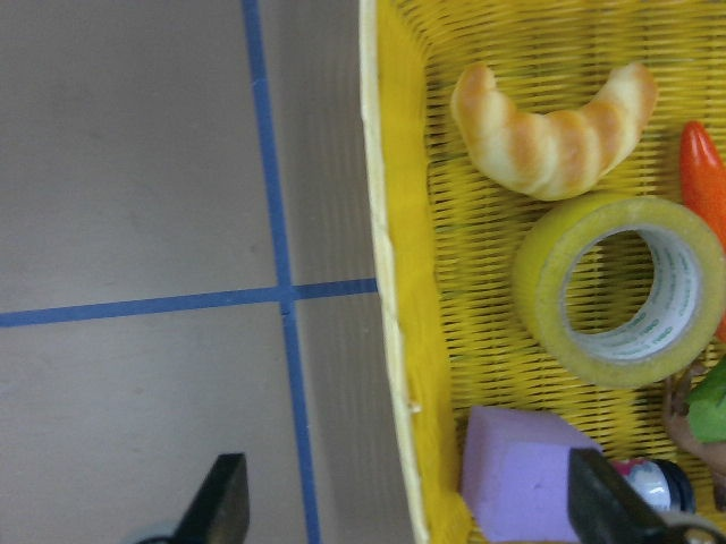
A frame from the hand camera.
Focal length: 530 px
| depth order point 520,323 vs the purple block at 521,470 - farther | point 520,323 |
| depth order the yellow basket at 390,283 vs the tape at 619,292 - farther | the tape |
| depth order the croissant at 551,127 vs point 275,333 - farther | point 275,333 |
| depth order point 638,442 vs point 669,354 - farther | point 638,442 |
